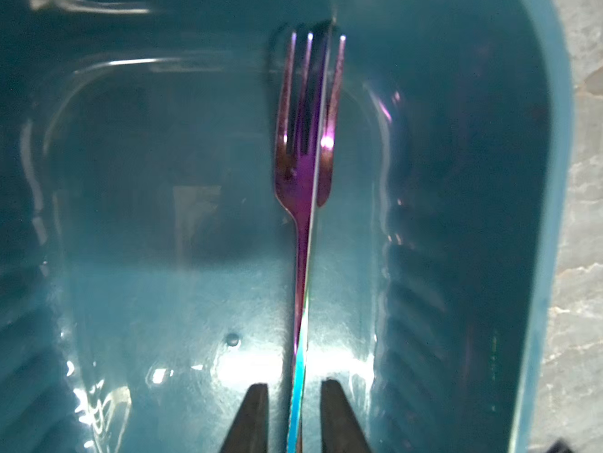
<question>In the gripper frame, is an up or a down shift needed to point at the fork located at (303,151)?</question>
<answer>up</answer>
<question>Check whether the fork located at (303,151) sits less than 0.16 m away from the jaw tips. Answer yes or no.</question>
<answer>yes</answer>
